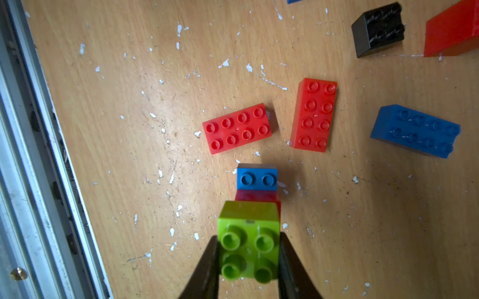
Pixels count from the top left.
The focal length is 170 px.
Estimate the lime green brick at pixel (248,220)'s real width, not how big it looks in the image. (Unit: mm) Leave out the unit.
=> 28
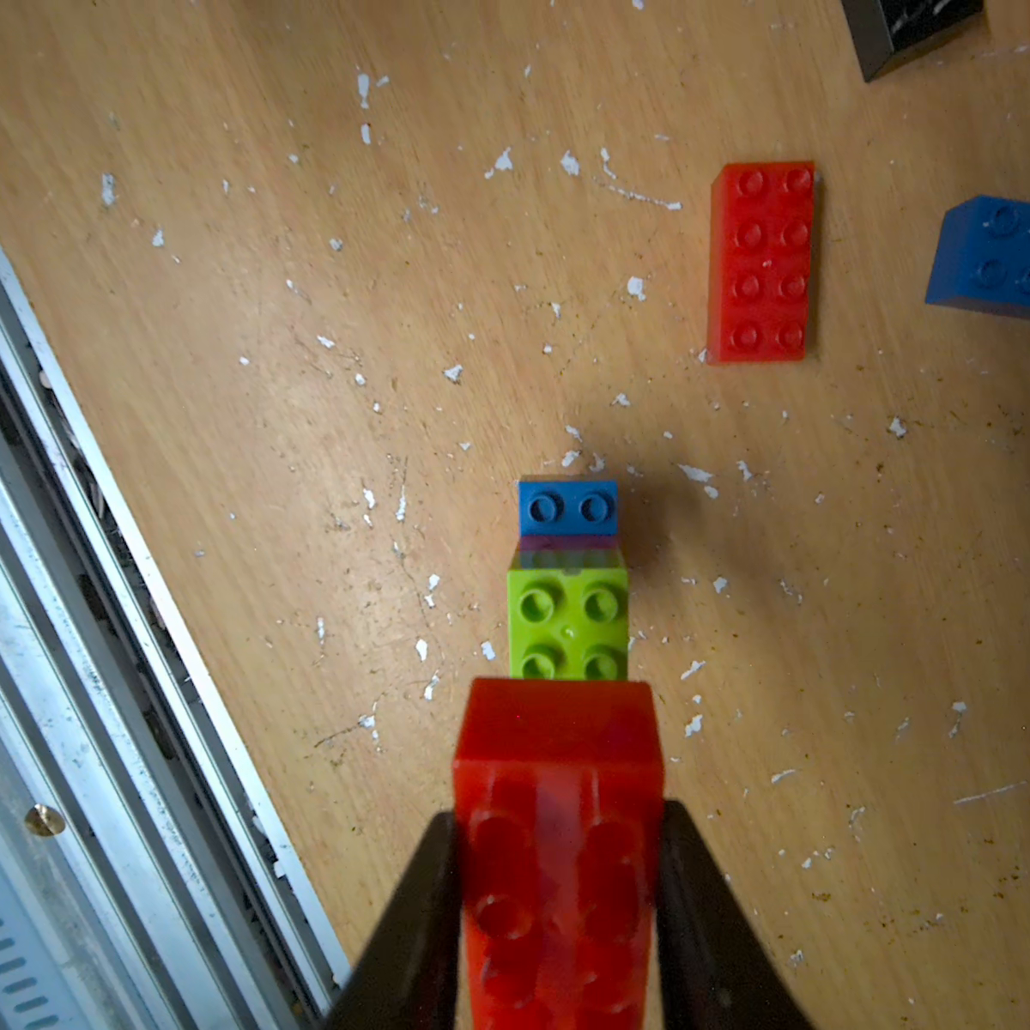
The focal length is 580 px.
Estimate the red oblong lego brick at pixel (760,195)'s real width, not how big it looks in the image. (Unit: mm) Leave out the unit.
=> 34
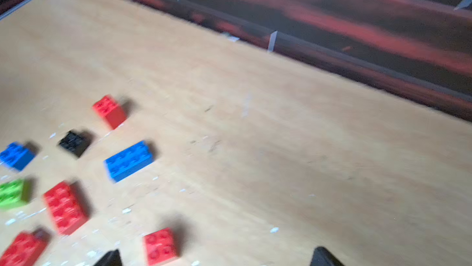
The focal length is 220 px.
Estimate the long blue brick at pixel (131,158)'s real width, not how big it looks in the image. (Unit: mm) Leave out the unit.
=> 36
